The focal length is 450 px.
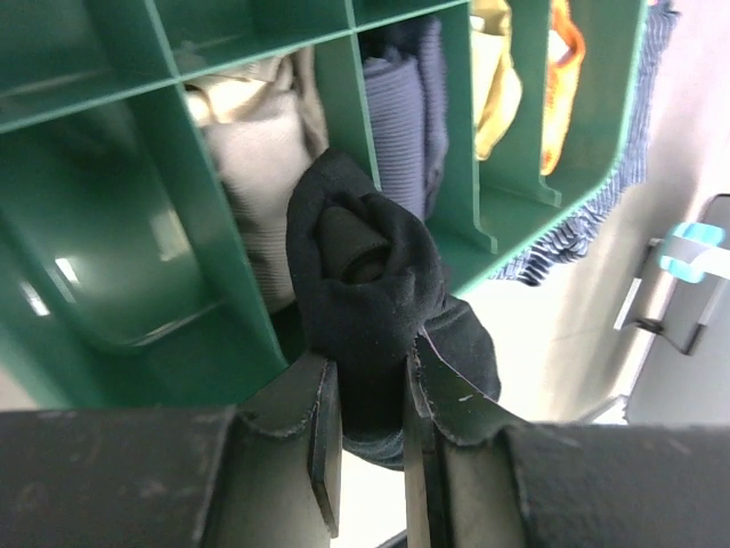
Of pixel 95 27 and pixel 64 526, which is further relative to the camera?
pixel 95 27

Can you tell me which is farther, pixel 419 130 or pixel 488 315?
pixel 488 315

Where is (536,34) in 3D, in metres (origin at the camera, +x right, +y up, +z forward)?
(0.081, 0.117, 0.214)

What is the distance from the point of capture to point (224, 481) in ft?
0.12

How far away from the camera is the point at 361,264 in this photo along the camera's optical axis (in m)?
0.12

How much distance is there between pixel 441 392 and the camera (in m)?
0.09

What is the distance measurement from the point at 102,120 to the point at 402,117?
110 mm

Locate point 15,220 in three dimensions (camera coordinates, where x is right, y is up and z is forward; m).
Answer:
(-0.121, 0.018, 0.150)

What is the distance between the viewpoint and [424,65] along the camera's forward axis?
177 millimetres

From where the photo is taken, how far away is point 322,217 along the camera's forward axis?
0.13 meters

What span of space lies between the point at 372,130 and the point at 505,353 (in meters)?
0.35

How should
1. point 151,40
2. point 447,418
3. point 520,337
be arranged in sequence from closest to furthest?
point 447,418 < point 151,40 < point 520,337

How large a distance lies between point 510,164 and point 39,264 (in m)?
0.23

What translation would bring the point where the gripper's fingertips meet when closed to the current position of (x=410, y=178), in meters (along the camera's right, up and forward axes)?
(0.016, 0.060, 0.042)

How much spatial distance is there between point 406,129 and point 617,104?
14.5 cm

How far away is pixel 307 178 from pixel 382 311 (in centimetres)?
6.7

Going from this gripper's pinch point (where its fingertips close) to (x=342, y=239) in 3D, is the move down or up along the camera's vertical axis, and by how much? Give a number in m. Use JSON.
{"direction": "up", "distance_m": 0.029}

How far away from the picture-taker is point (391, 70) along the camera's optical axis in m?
0.17

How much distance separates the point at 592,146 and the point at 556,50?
0.204 feet

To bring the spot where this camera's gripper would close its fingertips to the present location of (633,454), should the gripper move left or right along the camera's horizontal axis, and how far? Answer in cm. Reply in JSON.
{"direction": "right", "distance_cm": 1.8}

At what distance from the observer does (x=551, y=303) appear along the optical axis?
497 millimetres

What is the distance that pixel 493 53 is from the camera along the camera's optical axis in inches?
8.36

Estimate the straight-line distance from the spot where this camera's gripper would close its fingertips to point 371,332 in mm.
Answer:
47

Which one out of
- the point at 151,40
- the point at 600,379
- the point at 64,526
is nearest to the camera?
the point at 64,526

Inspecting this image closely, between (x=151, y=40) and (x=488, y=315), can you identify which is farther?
(x=488, y=315)

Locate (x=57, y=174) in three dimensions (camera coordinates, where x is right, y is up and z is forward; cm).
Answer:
(-11.0, 3.5, 15.4)

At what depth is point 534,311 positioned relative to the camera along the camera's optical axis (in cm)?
47.4
